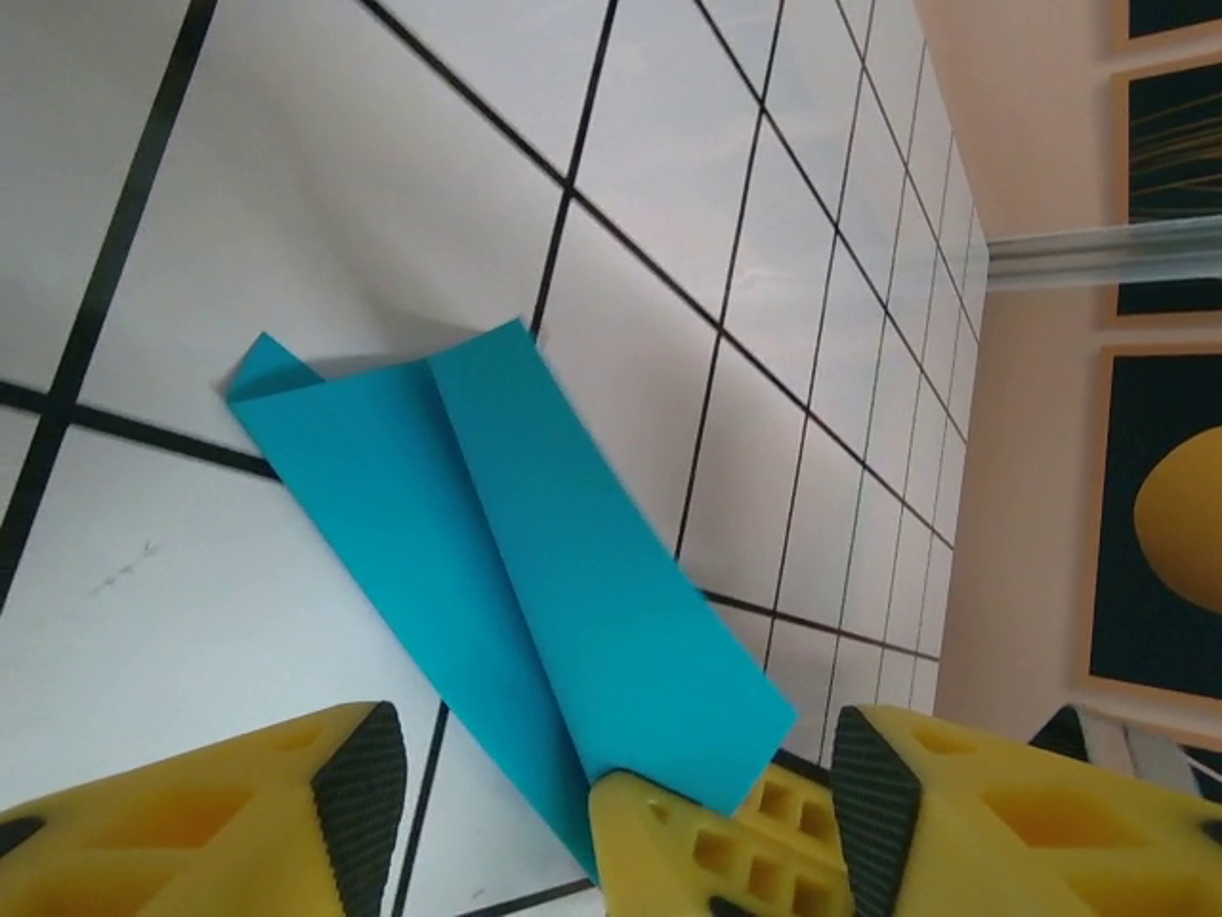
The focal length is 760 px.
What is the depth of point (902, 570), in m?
0.541
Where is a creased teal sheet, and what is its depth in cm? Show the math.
Location: (447, 472)
Opposite edges: (403, 642), (619, 485)
Size in the image = sqrt((619 - 403)**2 + (642 - 485)**2) = 267 px
True size ~ 6.3 cm
Distance from the camera = focal length * true size / size in the image = 760 * 6.3 / 267 = 17.9 cm
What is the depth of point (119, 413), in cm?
12.5
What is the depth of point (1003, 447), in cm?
75.4
